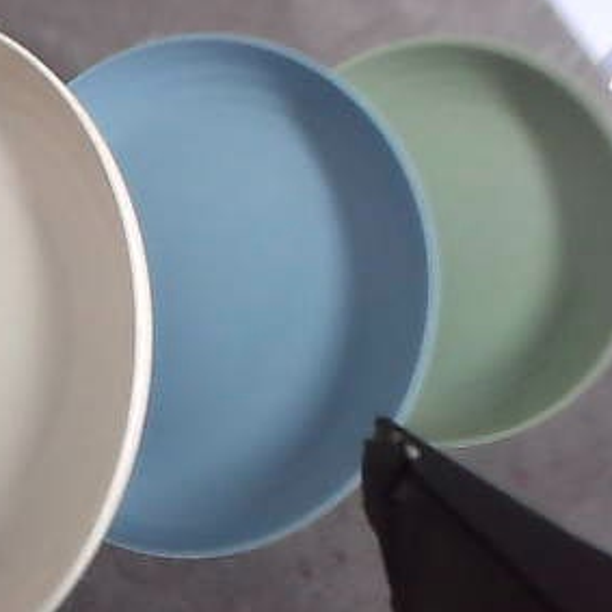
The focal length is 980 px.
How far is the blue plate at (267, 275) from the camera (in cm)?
36.6
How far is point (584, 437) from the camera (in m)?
0.630
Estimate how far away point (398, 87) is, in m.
0.491
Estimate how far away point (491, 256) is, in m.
0.480
